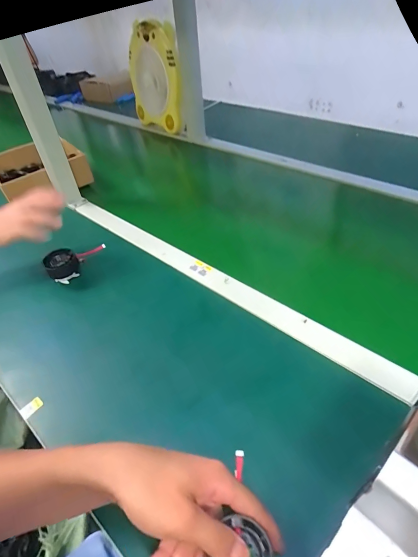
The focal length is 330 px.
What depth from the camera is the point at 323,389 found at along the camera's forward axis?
0.403m

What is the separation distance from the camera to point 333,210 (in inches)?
71.25

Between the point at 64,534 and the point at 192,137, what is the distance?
100.1cm

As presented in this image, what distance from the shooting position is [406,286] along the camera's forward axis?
5.802ft

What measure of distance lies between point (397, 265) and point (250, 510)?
1813mm

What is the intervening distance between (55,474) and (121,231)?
0.484 meters

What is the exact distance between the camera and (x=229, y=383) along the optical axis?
0.430m

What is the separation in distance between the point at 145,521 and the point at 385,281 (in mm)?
1888

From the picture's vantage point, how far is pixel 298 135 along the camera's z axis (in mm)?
1117

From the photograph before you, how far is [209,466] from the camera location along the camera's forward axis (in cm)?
28.0

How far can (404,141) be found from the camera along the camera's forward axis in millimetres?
961

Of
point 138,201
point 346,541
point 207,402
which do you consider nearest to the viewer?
point 346,541

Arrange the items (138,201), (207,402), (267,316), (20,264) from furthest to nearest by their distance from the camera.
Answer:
1. (138,201)
2. (20,264)
3. (267,316)
4. (207,402)

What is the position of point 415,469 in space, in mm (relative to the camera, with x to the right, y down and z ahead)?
(127, 117, 202)

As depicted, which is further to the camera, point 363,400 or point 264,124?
point 264,124

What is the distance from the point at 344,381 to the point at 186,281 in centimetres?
27.3

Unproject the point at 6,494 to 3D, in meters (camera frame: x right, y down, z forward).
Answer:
(-0.169, 0.179, 0.274)

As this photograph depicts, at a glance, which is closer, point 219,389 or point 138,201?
point 219,389

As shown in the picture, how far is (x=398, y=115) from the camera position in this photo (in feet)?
5.253

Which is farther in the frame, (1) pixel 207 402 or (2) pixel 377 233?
(2) pixel 377 233

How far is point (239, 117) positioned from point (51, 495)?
109.5cm

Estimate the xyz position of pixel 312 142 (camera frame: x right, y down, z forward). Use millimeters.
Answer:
(354, -467, 1130)

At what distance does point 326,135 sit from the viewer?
1.101 m
